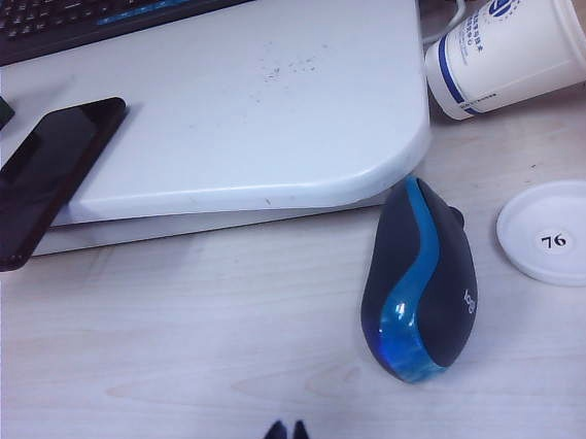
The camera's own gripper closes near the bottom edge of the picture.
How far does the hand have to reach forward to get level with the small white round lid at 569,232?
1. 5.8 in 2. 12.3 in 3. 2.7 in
1.
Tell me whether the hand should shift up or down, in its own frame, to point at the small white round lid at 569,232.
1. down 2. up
1.
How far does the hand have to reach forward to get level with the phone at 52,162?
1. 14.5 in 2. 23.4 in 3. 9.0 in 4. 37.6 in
3.
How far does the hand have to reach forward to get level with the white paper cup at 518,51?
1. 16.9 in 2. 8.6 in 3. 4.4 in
2.
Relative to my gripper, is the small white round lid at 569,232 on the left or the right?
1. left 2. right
2.
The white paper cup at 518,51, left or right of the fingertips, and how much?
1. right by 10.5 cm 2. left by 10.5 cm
1.
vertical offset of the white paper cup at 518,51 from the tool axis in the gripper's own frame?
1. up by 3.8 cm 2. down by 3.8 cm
1.
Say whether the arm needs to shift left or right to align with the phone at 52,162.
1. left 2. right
1.
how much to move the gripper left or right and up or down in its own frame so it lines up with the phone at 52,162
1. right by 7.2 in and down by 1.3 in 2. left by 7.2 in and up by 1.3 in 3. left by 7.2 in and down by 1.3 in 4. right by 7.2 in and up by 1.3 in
3.
